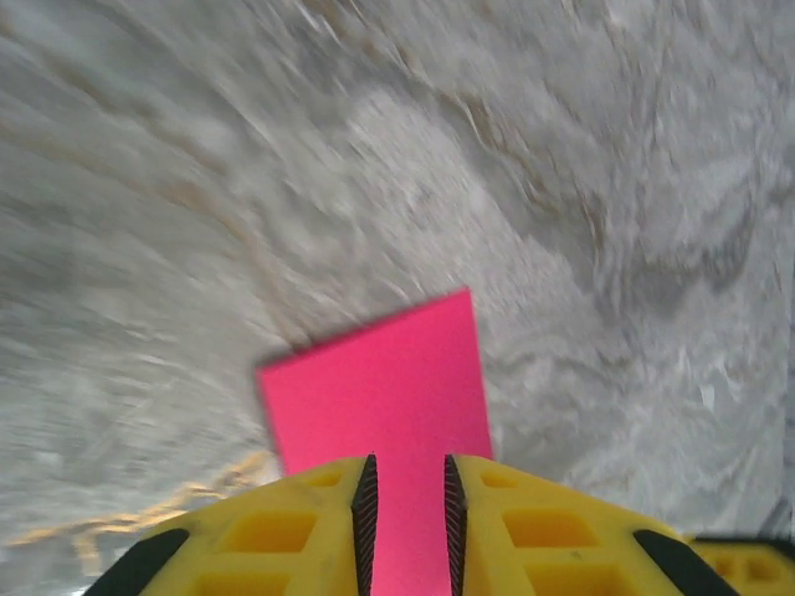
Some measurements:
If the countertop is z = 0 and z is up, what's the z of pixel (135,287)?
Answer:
Its height is 0.0 in.
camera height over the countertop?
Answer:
The camera is at 5.5 in.
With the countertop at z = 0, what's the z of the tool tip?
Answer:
I'd estimate 2.8 in.
